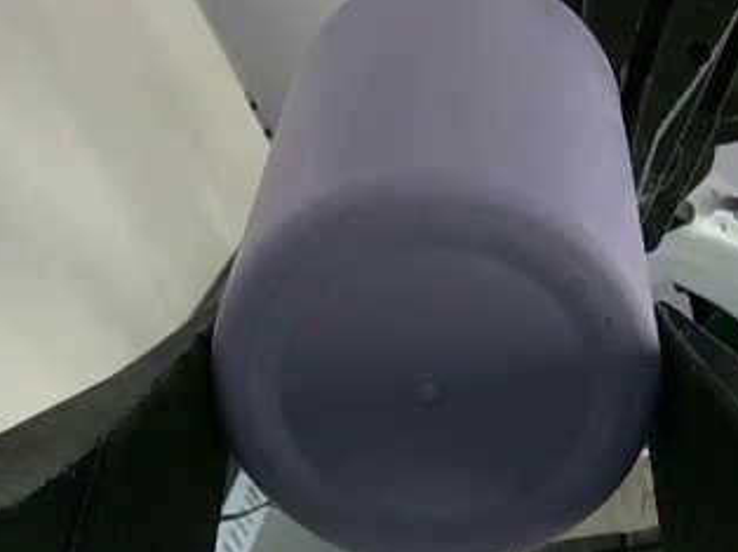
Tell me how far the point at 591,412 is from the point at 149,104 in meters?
0.609

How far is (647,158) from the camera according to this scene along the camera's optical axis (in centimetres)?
24.4

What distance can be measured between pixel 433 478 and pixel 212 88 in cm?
68.0

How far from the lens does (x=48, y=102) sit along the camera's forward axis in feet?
1.921

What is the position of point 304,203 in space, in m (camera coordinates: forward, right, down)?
(0.117, -0.008, -0.009)

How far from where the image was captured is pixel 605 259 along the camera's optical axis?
4.53 inches

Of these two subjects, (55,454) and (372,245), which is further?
(372,245)

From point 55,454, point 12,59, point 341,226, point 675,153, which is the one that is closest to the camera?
point 55,454

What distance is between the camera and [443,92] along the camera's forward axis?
13.0cm

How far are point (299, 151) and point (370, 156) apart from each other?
0.64 inches

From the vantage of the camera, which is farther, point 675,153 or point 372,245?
point 675,153

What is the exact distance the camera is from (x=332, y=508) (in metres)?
0.131

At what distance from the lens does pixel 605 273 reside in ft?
0.377

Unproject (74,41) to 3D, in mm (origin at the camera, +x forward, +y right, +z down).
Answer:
(619, -195, -157)

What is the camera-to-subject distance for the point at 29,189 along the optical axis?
55.5cm

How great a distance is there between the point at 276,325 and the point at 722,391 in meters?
0.055

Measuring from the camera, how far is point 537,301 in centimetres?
11.5

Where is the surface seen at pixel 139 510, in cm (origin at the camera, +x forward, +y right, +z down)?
(10.0, -2.4, 2.4)

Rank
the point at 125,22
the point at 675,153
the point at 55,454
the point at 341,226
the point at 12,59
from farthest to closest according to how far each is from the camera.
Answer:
1. the point at 125,22
2. the point at 12,59
3. the point at 675,153
4. the point at 341,226
5. the point at 55,454

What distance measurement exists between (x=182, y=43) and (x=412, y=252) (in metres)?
0.671

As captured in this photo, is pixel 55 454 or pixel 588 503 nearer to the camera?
pixel 55 454

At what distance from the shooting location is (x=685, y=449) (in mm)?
119
